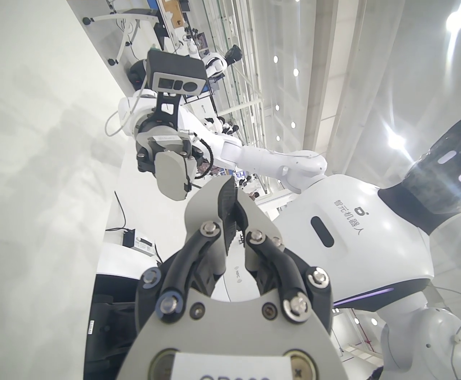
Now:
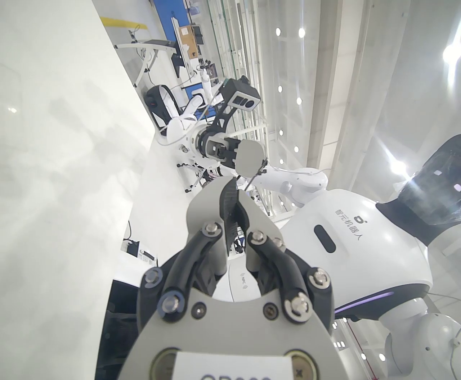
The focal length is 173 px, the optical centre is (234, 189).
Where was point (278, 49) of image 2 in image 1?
[272, 14]
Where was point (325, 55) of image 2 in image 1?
[323, 21]
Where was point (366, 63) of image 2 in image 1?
[366, 31]
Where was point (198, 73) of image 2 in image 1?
[185, 44]
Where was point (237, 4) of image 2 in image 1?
out of view
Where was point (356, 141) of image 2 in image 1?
[354, 116]
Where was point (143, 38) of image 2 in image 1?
[122, 8]
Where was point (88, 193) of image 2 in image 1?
[52, 200]
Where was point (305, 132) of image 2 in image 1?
[302, 107]
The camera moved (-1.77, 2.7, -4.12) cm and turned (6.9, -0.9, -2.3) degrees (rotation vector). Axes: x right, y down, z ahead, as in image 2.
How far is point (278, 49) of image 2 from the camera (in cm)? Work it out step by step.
In image 1: (272, 14)
Lens distortion: too large to triangulate
Depth ≈ 442.2 cm
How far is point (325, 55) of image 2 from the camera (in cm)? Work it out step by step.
In image 1: (323, 21)
Lens distortion: too large to triangulate
Depth ≈ 335.1 cm
